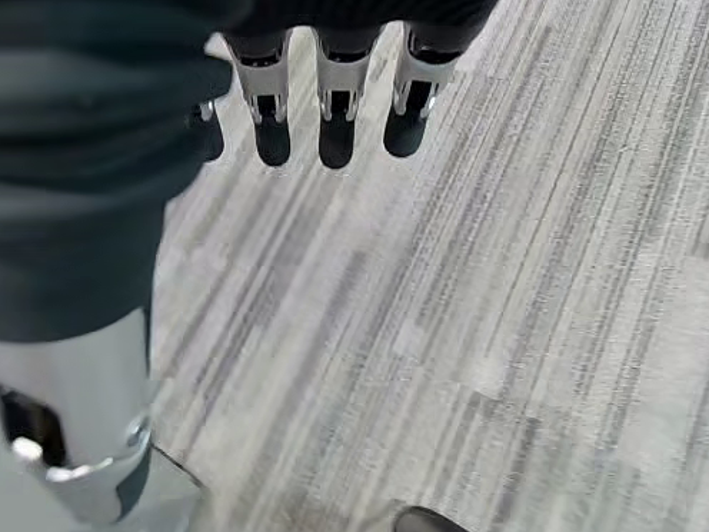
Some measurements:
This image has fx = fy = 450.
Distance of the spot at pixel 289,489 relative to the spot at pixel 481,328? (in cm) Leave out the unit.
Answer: 32.7
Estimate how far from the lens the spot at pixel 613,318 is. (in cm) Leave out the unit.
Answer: 60.3
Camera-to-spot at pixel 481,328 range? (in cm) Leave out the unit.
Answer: 61.6
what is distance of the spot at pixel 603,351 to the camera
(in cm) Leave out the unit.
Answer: 59.4
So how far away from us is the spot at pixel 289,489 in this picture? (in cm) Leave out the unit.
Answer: 58.6
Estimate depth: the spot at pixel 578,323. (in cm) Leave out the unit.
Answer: 60.6
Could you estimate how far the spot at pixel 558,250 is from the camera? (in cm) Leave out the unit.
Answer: 63.2
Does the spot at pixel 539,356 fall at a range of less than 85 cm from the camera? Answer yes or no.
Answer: Yes
